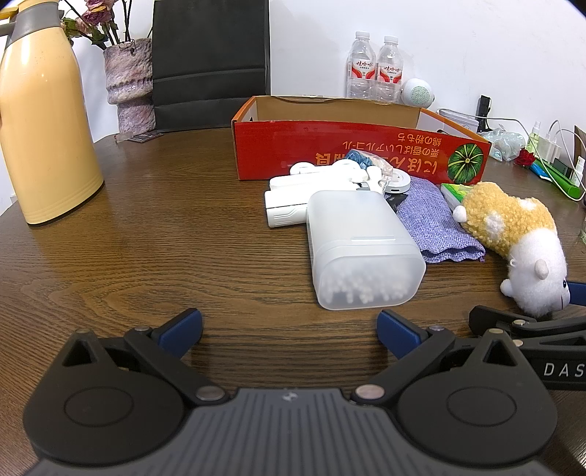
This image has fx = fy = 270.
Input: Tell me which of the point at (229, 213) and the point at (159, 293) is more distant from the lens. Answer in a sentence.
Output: The point at (229, 213) is farther.
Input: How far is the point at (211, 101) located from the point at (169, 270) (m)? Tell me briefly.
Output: roughly 0.439 m
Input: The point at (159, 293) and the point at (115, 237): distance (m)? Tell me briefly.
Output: Estimated: 0.100 m.
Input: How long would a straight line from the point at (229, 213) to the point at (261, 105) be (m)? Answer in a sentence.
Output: That's roughly 0.291 m.
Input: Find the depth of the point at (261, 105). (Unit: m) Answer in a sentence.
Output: The depth is 0.439 m.
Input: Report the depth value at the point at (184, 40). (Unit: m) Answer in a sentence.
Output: The point at (184, 40) sits about 0.404 m away.
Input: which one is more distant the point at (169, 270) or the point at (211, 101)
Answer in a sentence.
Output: The more distant is the point at (211, 101).
